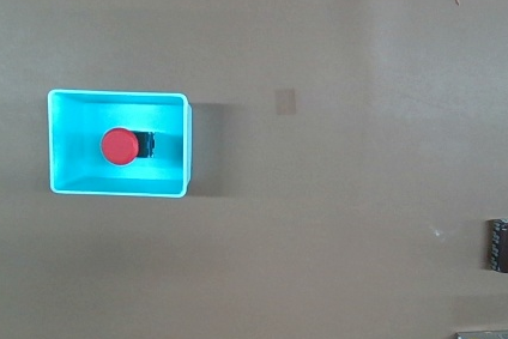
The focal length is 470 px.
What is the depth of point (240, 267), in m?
0.582
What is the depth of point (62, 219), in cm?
57.2
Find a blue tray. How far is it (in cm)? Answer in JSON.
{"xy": [82, 115], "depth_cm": 54.7}
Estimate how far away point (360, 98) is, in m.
0.550
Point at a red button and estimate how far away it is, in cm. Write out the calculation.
Position in the image: (119, 141)
Edge pixels: (102, 146), (138, 146)
Size in the image = 138 - 102 = 36 px
Actual size ~ 3.8 cm
Depth = focal length * actual size / size in the image = 470 * 3.8 / 36 = 49.6 cm
